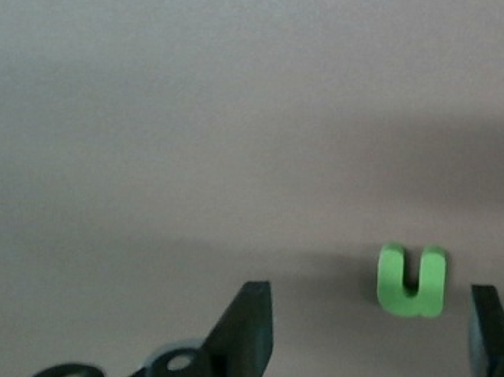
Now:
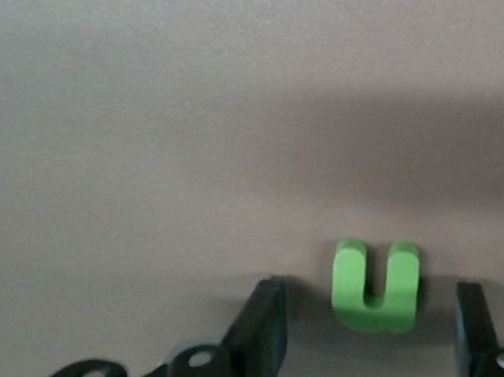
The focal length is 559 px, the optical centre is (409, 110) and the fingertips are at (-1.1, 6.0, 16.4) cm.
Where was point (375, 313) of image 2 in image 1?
[411, 300]
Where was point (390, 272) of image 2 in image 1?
[423, 267]
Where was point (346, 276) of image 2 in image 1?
[387, 269]
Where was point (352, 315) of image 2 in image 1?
[392, 301]
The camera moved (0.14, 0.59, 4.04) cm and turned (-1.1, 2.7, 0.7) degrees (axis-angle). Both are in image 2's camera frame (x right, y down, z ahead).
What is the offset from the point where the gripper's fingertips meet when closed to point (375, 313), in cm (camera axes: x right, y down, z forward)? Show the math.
Match in image 1: (411, 300)
Lens distortion: small
With the camera's turn undone = (411, 300) rotated by (1.1, -2.7, -0.7) degrees = (387, 288)
Shift in y = 288 − 313 = -25 px
Pixels from centre = 288 − 110 = 178 px
Depth = (focal length × move down − pixels from centre × move ahead) ÷ shift = (559 × 0.59 − 178 × 4.04) ÷ (-25) = (329.81 − 719.12) ÷ (-25) = -389.31 ÷ (-25) = 15.6 cm
Right of the camera = (x − centre x) × depth ÷ focal length = (375 − 409) × 15.6 ÷ 559 = -0.9 cm
Down from the camera = (y − centre y) × depth ÷ focal length = (313 − 110) × 15.6 ÷ 559 = 5.7 cm
Offset = (right, down, depth) − fingertips = (-0.9, 5.7, 15.6) − (-1.1, 6.0, 16.4) = (0.2, -0.3, -0.8) cm
Would the fingertips close on that exact spot? yes
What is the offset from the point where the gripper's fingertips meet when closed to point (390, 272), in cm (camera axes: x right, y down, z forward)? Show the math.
Match in image 1: (423, 267)
Lens distortion: small
With the camera's turn undone = (423, 267) rotated by (1.1, -2.7, -0.7) degrees = (398, 255)
Shift in y = 255 − 272 = -17 px
Pixels from centre = 255 − 110 = 145 px
Depth = (focal length × move down − pixels from centre × move ahead) ÷ shift = (559 × 0.59 − 145 × 4.04) ÷ (-17) = (329.81 − 585.8) ÷ (-17) = -255.99 ÷ (-17) = 15.1 cm
Right of the camera = (x − centre x) × depth ÷ focal length = (390 − 409) × 15.1 ÷ 559 = -0.5 cm
Down from the camera = (y − centre y) × depth ÷ focal length = (272 − 110) × 15.1 ÷ 559 = 4.4 cm
Offset = (right, down, depth) − fingertips = (-0.5, 4.4, 15.1) − (-1.1, 6.0, 16.4) = (0.6, -1.6, -1.3) cm
Would the fingertips close on that exact spot? maybe
